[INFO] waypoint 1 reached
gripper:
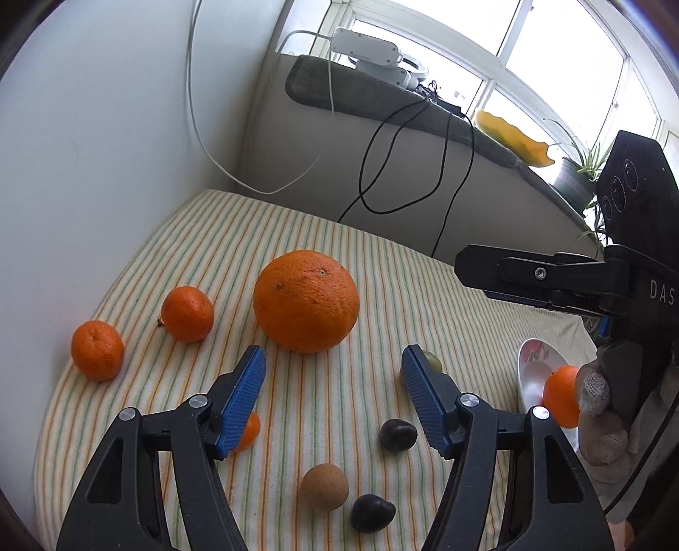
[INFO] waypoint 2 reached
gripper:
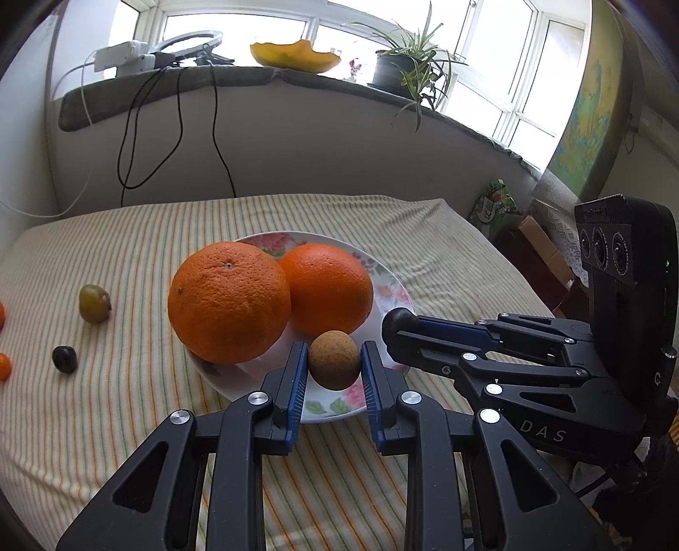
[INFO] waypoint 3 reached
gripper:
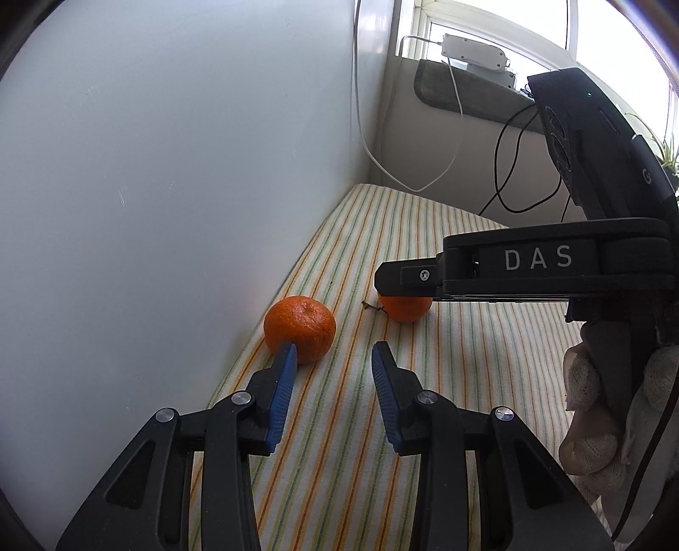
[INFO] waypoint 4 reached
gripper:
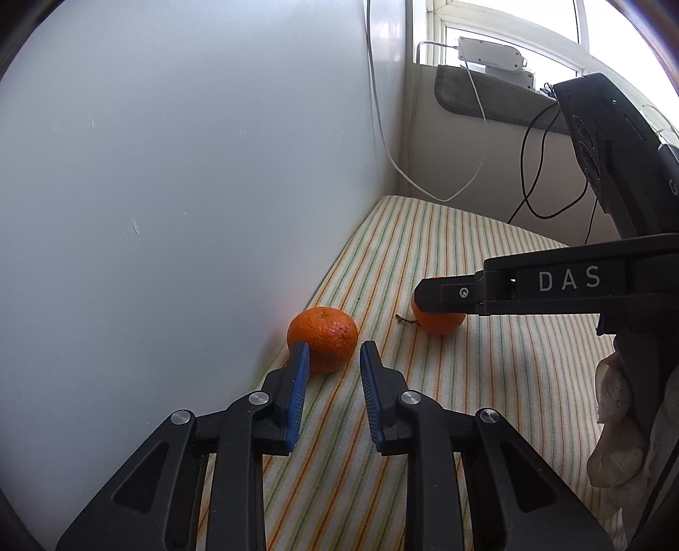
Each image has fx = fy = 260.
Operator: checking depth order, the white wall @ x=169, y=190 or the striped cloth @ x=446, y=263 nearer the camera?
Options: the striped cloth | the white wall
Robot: the white wall
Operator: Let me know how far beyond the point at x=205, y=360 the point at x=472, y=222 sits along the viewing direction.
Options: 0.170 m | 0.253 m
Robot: 0.170 m
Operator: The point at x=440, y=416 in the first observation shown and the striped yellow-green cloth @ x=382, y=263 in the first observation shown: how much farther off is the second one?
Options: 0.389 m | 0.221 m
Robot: 0.221 m
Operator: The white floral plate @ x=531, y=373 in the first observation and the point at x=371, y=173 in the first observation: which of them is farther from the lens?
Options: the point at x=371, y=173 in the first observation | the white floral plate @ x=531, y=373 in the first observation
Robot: the point at x=371, y=173 in the first observation
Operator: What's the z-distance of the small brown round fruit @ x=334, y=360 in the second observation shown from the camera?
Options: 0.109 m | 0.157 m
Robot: 0.109 m
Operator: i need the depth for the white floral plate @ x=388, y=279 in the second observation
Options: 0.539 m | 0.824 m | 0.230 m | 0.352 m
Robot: 0.230 m
